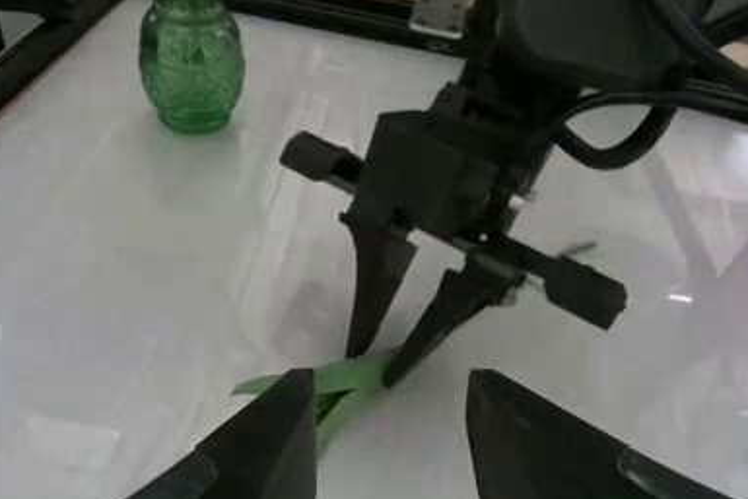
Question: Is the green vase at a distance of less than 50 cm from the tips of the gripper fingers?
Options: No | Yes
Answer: Yes

